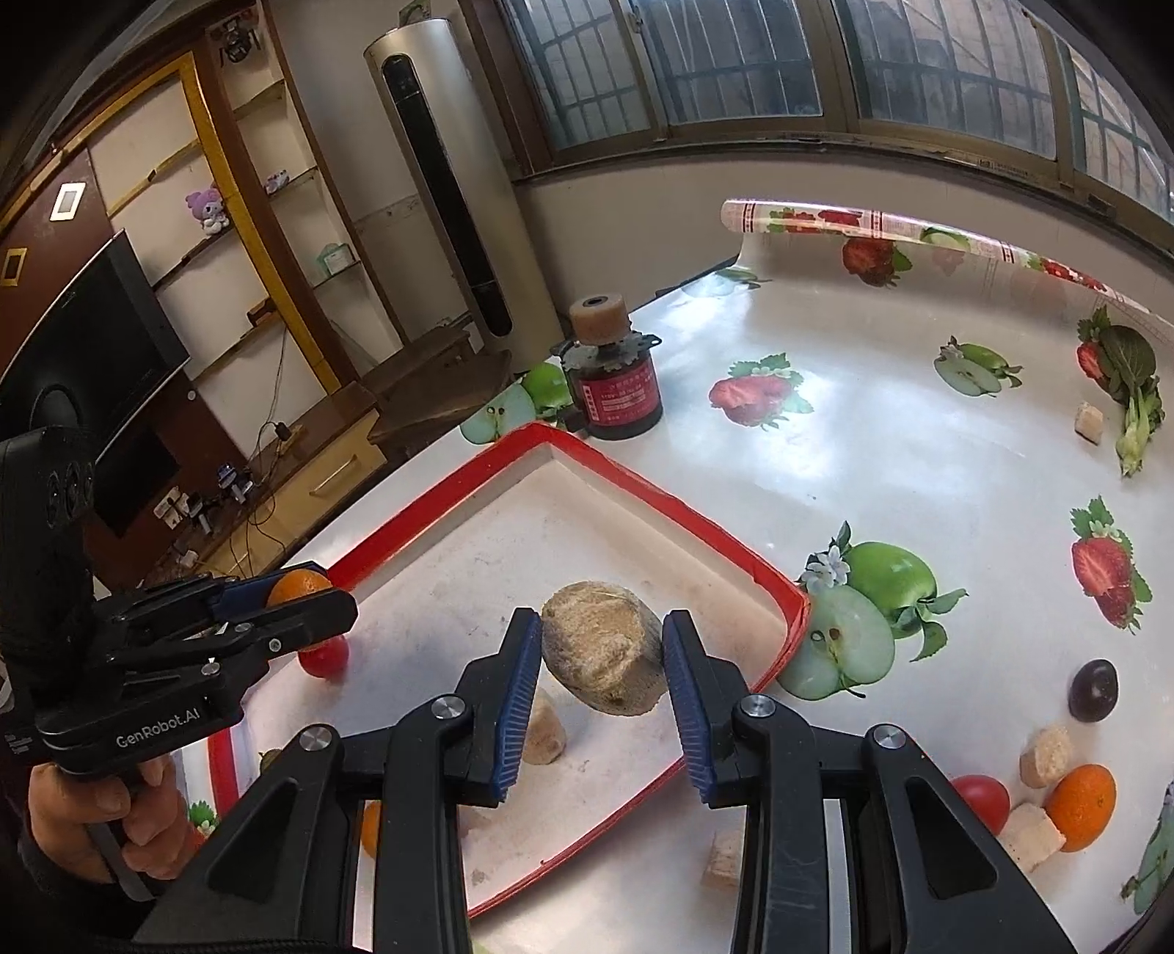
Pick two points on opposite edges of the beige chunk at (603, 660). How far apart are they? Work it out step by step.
Physical size: about 3.8 cm
Edge pixels: (595, 581), (609, 714)
Size in the image = sqrt((609 - 595)^2 + (714 - 581)^2) = 134 px
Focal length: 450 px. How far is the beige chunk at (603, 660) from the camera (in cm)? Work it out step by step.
Distance from the camera = focal length * physical size / size in the image = 450 * 3.8 / 134 = 12.8 cm
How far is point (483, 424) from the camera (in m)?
0.32
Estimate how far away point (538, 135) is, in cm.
144.5
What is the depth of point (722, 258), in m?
1.28
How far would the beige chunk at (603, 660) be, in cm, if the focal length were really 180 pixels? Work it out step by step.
Distance from the camera = focal length * physical size / size in the image = 180 * 3.8 / 134 = 5.1 cm
